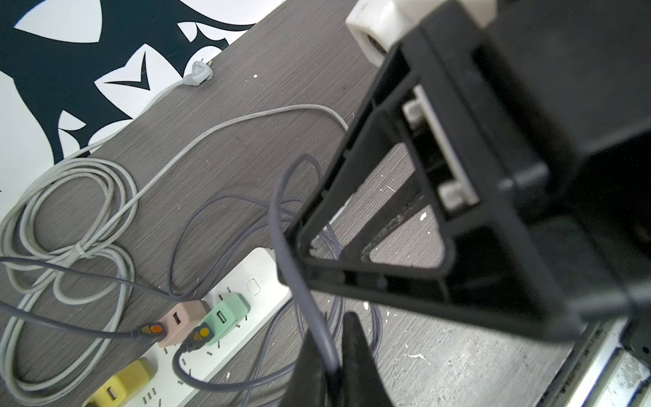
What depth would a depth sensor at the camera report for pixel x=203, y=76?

45.5 cm.

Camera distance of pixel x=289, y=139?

40.7 cm.

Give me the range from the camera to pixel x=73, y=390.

32.7 cm.

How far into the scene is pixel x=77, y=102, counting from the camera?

41.5 cm.

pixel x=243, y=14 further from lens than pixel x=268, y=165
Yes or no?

Yes.

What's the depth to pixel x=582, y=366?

27.2 cm.

